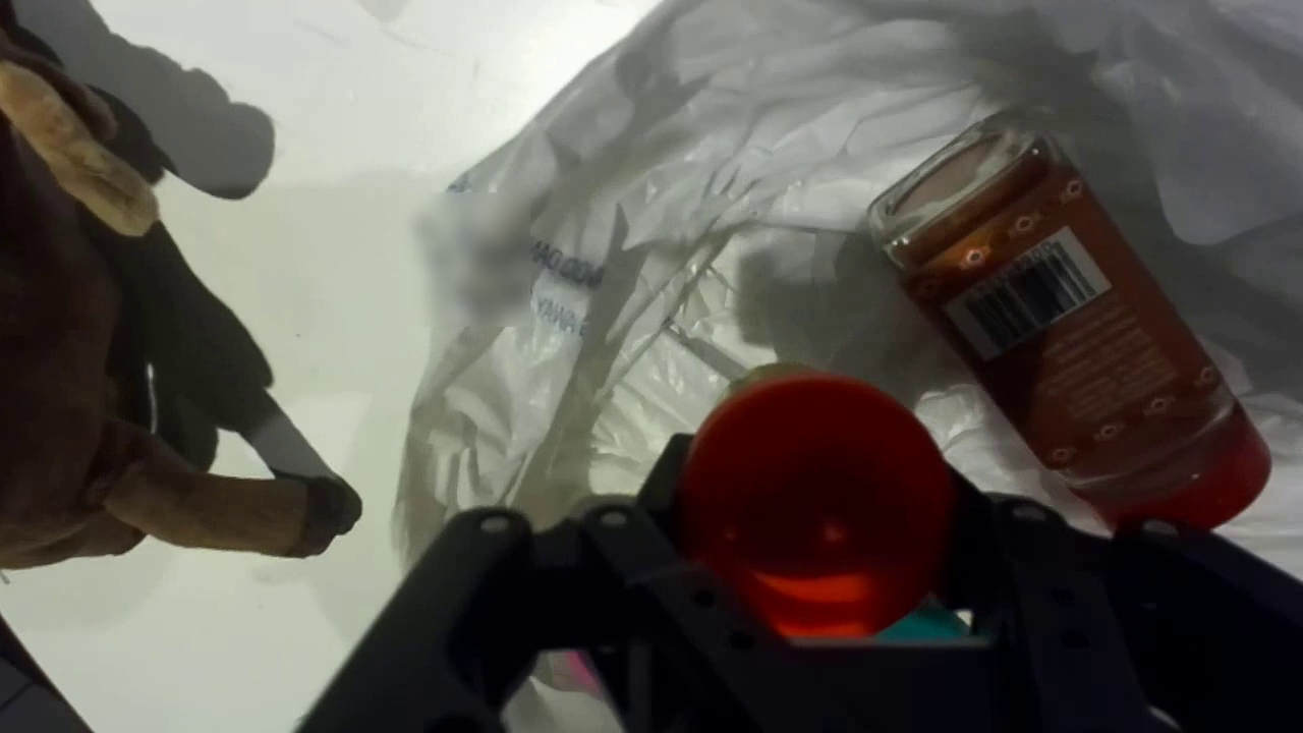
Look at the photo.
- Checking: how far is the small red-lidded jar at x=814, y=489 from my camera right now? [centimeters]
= 13.9
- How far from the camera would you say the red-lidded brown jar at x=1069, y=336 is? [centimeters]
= 16.5
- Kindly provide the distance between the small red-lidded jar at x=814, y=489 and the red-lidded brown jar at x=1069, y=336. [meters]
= 0.073
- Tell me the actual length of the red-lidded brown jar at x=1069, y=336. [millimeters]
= 111
